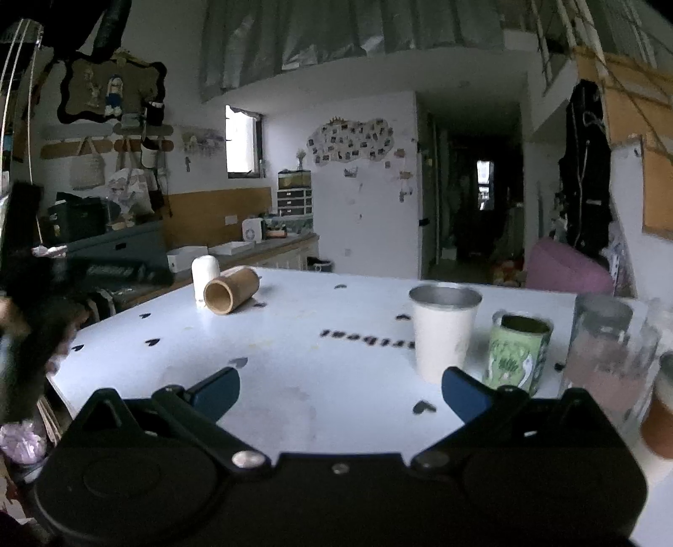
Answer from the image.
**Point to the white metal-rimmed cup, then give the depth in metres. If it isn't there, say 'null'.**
[444, 333], 0.31 metres

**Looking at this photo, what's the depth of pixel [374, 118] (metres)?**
Around 2.64 metres.

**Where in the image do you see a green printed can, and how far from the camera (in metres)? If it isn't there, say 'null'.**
[520, 354], 0.27 metres

